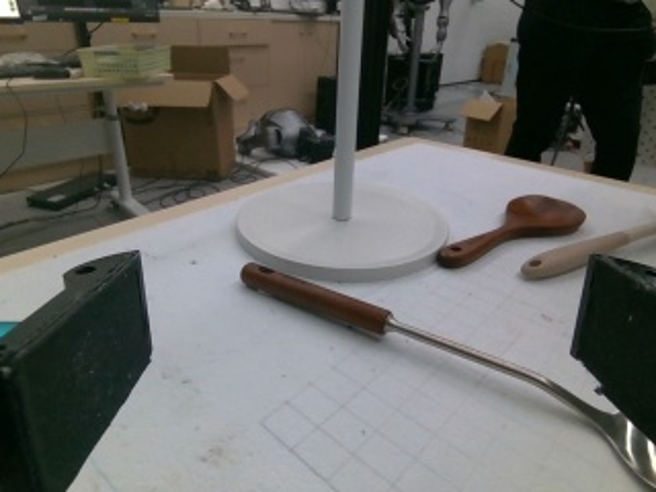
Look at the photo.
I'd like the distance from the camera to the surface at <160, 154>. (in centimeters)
Depth: 233.7 centimeters.
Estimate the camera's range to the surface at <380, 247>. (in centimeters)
39.4 centimeters from the camera.
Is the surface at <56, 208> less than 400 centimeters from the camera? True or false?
true
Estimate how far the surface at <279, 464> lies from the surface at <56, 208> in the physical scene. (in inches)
That's roughly 85.1 inches.
